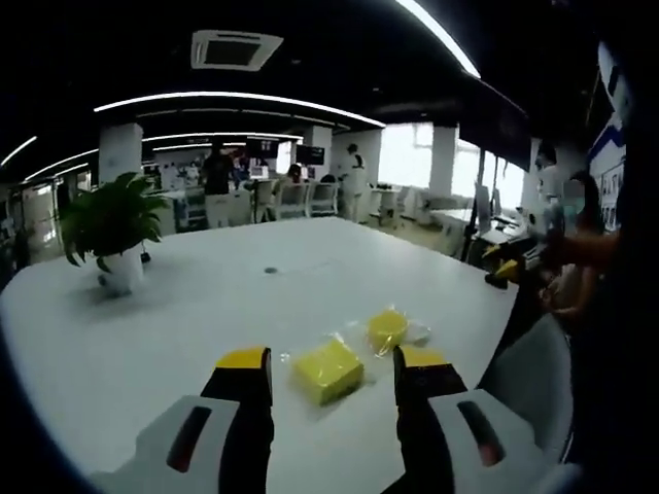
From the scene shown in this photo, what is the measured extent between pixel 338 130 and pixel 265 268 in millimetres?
6984

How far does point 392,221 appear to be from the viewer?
187.17 inches

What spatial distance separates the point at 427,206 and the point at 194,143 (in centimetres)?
645.9

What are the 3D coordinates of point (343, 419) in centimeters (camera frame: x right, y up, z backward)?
(1.4, -23.5, -22.8)

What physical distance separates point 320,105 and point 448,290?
4.737 metres

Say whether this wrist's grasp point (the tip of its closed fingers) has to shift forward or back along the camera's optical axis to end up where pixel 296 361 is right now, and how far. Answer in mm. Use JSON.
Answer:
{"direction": "forward", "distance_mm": 160}

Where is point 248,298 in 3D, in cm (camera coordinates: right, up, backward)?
(-20.3, -12.5, -48.6)

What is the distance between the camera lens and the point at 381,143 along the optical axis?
559.6 cm

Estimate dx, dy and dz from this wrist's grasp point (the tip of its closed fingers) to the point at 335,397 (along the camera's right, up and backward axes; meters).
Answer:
(0.006, -0.170, -0.138)

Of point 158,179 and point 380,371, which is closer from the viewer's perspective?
point 380,371

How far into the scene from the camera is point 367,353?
357 mm

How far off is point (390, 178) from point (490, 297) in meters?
5.532

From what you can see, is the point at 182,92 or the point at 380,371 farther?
the point at 182,92

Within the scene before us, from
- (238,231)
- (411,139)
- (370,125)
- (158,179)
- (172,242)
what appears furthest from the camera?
(370,125)

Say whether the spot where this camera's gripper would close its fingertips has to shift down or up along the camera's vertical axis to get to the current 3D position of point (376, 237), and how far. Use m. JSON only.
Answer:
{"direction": "up", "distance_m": 0.098}

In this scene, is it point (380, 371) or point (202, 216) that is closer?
point (380, 371)

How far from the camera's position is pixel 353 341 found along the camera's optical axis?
15.18 inches

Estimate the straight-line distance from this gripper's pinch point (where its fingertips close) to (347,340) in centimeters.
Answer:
29.5

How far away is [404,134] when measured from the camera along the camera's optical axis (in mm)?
5033

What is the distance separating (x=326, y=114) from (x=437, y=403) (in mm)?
6505

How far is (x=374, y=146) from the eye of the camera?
577.6 centimetres

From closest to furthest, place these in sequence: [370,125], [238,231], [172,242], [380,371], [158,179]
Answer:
[380,371], [172,242], [238,231], [158,179], [370,125]

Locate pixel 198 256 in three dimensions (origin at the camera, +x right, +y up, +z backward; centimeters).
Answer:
(-48.5, -3.6, -67.6)

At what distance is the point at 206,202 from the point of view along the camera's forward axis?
2441 millimetres

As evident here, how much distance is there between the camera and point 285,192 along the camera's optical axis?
256.2 cm

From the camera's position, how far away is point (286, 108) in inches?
186.43

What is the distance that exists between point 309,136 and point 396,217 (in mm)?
3816
